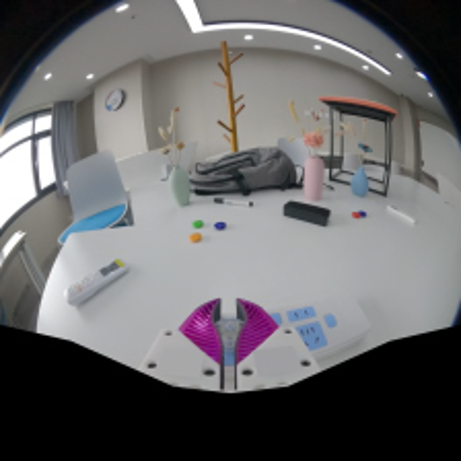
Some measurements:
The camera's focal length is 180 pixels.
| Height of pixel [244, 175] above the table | 3 in. |
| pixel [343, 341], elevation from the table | 1 in. |
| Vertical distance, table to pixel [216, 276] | 0 in. |
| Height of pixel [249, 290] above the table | 0 in. |
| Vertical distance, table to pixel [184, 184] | 3 in. |
